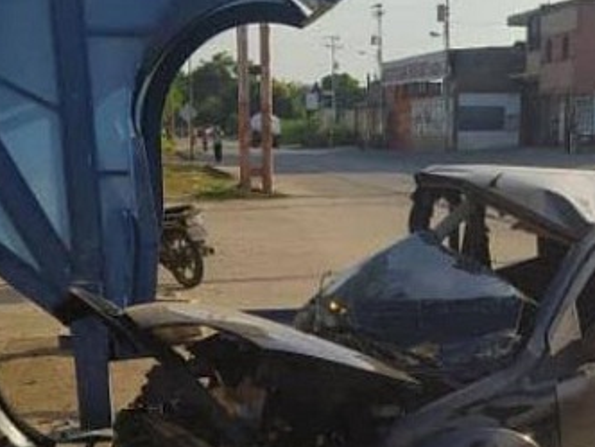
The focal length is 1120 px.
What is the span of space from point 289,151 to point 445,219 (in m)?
70.8

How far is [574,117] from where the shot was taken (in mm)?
54209

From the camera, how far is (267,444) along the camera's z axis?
420 cm

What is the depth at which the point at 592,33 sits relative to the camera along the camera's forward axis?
175 ft

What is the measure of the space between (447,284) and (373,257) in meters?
0.60

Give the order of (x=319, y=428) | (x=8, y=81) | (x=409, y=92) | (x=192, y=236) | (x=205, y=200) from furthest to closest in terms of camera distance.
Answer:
(x=409, y=92)
(x=205, y=200)
(x=192, y=236)
(x=8, y=81)
(x=319, y=428)

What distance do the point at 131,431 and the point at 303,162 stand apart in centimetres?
4944

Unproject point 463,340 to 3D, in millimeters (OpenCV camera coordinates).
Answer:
(695, 489, 4638)

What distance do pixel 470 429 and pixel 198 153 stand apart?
64.5m

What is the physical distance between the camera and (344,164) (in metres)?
50.4

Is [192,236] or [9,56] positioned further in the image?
[192,236]

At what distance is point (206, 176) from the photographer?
127ft

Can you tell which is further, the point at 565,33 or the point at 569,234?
the point at 565,33

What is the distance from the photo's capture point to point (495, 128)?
6458cm

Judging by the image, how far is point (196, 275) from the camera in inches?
531

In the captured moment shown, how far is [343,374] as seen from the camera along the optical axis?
4.17 meters

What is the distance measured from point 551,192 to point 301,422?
1.56 m

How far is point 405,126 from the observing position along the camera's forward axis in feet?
239

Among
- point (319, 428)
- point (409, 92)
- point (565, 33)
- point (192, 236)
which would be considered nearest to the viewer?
point (319, 428)

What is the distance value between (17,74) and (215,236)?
14.1m

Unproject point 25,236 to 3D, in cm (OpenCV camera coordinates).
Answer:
(-137, 6, 581)

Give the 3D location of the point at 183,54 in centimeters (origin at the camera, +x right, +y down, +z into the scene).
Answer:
(-68, -101, 677)

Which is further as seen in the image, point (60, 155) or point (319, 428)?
point (60, 155)
